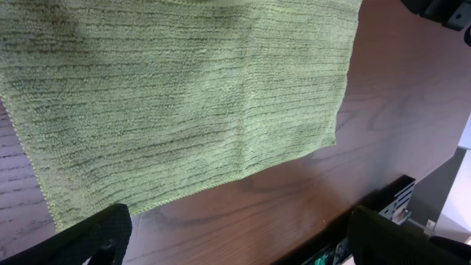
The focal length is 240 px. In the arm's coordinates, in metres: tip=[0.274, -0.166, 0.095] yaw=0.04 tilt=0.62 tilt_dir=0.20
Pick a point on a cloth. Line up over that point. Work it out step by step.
Cloth: pixel (169, 96)
Where the gripper would land: (151, 134)
Offset right in the picture ≈ 0.016 m
Offset up in the picture ≈ 0.027 m
Picture right, in the arm's axes = (cos(yaw), sin(yaw)) = (cos(0.04), sin(0.04)) = (0.999, 0.040)
Picture up, in the arm's axes = (-sin(yaw), cos(yaw)) = (-0.040, 0.999)
Move = offset right * picture right + offset up * picture up = 0.016 * (0.999, 0.040) + 0.027 * (-0.040, 0.999) = (0.015, 0.028) m
New position = tip + move = (0.274, -0.166) + (0.015, 0.028) = (0.289, -0.138) m
Length of the move = sqrt(0.015^2 + 0.028^2) = 0.032 m
Lined up before the move (within 0.02 m)? 0.032 >= 0.02, so no
